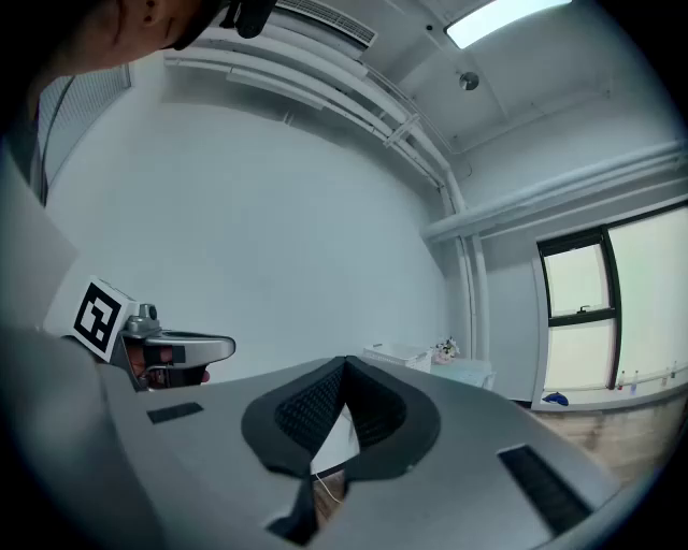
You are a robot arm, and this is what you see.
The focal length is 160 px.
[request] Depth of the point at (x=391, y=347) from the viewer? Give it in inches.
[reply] 42.3 inches
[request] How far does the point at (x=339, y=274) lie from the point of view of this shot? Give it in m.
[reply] 1.034 metres
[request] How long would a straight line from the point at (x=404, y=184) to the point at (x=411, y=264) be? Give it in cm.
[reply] 105.8 centimetres
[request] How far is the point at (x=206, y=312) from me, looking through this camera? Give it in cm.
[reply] 60.2 centimetres
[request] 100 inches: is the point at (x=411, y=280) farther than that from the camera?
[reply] no
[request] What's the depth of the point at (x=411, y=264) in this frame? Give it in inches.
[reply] 59.6 inches
